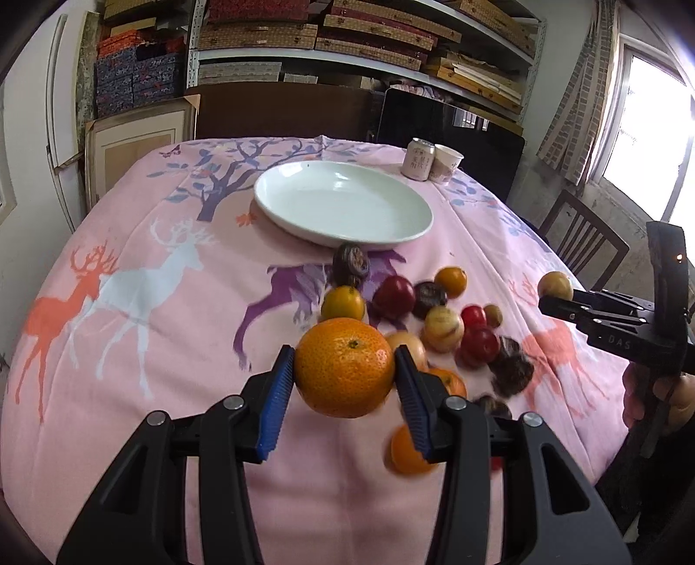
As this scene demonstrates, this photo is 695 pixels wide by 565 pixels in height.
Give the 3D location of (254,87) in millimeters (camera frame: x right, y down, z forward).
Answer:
(-405, -903, 919)

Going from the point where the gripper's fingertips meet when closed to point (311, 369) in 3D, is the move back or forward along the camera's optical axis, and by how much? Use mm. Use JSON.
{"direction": "back", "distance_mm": 30}

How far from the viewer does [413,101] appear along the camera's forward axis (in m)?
1.029

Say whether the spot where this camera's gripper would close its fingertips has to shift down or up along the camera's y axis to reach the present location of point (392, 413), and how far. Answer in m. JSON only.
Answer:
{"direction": "down", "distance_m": 0.062}

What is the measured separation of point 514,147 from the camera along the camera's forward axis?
124.3 cm

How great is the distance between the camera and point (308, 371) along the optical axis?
0.100 m

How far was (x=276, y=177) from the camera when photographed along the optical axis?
0.386 m

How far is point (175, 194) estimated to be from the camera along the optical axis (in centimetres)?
35.4

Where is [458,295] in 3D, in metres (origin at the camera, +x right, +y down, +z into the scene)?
(0.128, 0.010, 0.279)

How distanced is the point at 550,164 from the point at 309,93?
1385 mm

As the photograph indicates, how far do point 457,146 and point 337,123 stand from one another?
651 millimetres

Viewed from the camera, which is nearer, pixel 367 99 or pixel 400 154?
pixel 400 154

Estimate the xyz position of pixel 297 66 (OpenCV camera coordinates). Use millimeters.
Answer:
(-226, -1075, 969)

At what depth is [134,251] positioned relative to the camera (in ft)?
0.806

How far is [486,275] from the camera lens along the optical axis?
0.341m

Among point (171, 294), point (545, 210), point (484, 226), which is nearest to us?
point (171, 294)

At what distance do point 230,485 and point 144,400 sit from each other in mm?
165

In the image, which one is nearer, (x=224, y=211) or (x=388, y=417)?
(x=388, y=417)

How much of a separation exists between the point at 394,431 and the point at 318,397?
0.110m

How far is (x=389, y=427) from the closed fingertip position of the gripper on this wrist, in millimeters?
90

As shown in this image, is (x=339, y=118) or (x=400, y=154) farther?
(x=339, y=118)

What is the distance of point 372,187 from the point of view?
0.447 meters

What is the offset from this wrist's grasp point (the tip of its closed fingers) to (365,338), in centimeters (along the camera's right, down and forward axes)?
(0.9, -1.3, -2.1)

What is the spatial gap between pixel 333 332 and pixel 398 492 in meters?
0.129

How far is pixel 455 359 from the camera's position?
0.231 meters

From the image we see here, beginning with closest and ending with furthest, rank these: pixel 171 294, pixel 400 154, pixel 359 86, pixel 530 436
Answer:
pixel 530 436, pixel 171 294, pixel 400 154, pixel 359 86

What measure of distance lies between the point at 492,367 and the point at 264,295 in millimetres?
233
